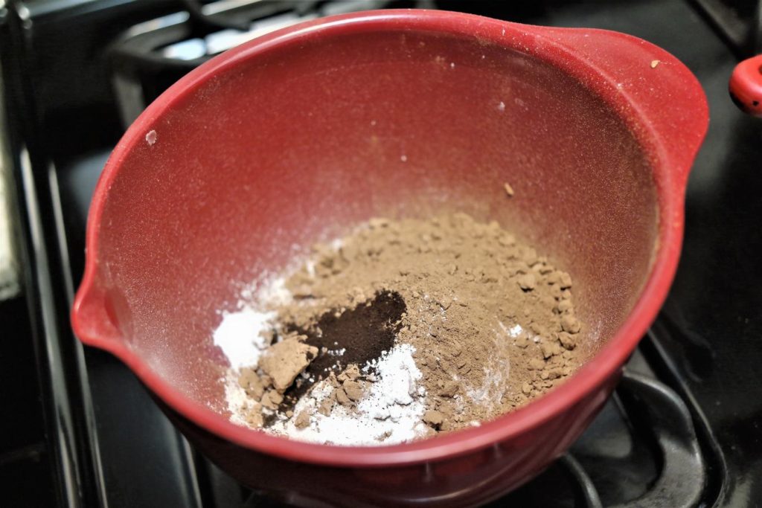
Find the distance between the bowl handle at (639, 89) and the camera. Measure in meters. A rough figure will do. Format: JSON -> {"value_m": 0.39}
Find the distance between the bowl rim and the camera. Measure in meters. A rough figure will do. Format: JSON -> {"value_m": 0.32}
Find the distance between the spot at pixel (513, 391) and the camera. Measure in meters. A rough figure will do. Format: JSON -> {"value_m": 0.40}
